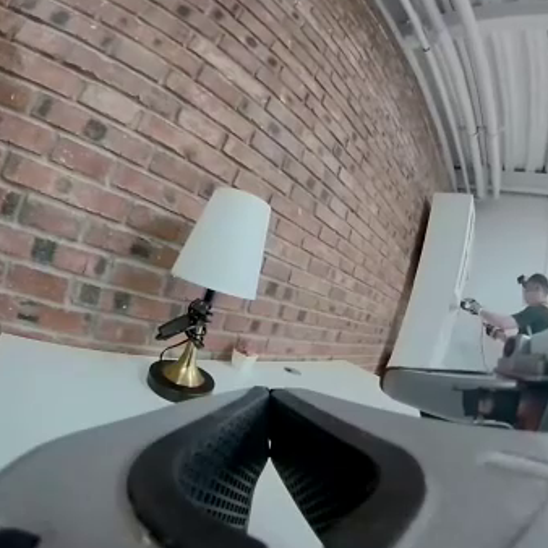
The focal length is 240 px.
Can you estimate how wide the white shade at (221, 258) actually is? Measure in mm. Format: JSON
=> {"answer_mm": 123}
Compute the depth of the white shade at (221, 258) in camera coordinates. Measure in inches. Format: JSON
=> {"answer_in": 15.1}
